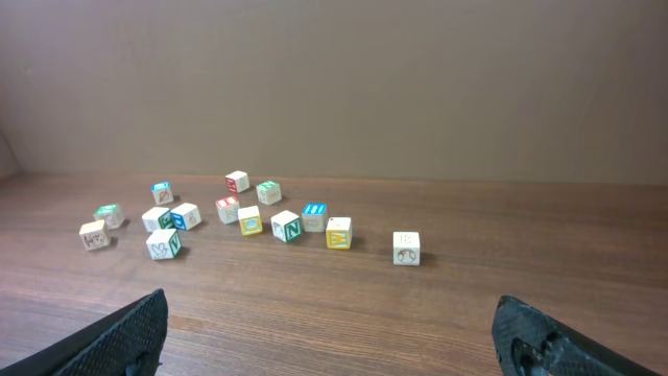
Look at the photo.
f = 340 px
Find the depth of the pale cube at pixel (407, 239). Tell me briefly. Approximately 398 millimetres.
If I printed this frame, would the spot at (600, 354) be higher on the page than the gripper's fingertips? No.
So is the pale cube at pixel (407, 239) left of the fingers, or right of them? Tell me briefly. Should be right.
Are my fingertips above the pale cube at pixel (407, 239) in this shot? No.
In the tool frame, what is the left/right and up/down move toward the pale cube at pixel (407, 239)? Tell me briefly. Shift 88 millimetres to the right and 150 millimetres down.
